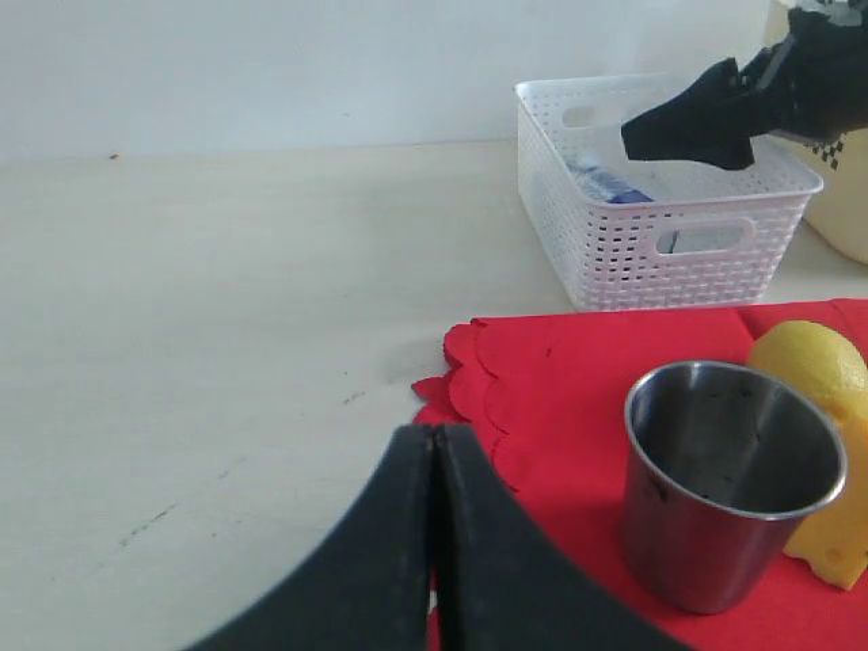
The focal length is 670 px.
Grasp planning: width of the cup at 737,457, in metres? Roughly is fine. 0.10
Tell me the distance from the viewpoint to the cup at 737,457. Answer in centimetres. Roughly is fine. 29
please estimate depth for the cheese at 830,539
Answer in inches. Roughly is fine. 11
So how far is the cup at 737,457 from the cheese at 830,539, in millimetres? 52
